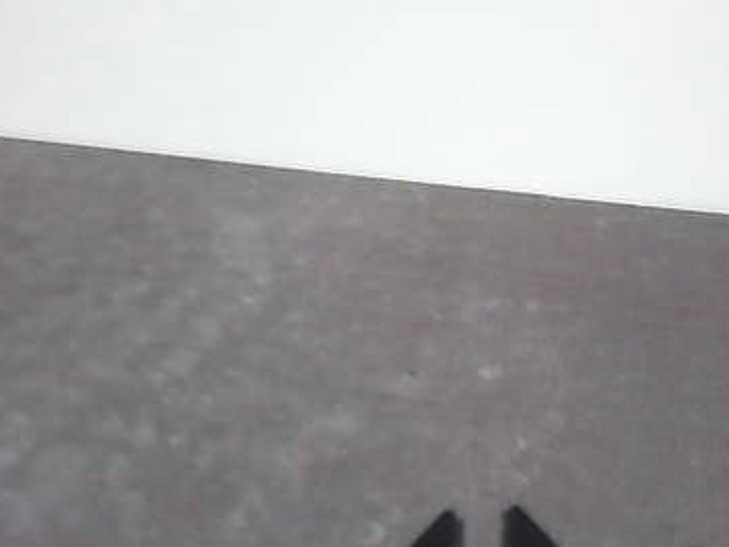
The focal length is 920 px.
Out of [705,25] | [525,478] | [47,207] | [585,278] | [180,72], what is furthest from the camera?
[180,72]

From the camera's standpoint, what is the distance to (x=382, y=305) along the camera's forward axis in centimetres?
55.5

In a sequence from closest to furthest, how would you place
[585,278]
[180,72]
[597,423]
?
[597,423]
[585,278]
[180,72]

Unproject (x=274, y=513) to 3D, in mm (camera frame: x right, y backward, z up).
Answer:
(-37, -383, -99)

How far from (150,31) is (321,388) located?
0.395 m

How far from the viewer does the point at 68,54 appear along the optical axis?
0.772m

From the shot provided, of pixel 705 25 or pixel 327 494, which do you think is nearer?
pixel 327 494

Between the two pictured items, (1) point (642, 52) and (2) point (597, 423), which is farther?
(1) point (642, 52)

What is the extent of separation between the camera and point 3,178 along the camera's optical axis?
73.2cm

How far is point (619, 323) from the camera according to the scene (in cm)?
53.7

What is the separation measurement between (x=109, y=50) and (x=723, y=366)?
530 mm

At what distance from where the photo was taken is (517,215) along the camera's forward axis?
2.254ft

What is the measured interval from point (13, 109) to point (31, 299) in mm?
307

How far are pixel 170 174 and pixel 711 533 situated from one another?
1.685 ft

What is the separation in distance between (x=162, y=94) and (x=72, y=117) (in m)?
0.084

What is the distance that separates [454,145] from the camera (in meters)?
0.722

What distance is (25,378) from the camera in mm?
479

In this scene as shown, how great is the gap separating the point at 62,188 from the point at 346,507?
0.420 m

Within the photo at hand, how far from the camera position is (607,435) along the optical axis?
0.434m

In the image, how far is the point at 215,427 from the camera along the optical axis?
43.9 cm

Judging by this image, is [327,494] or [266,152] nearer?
[327,494]

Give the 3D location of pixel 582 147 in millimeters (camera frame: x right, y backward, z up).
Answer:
(167, -697, 97)

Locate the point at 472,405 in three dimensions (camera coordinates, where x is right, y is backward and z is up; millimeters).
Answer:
(54, -456, -66)
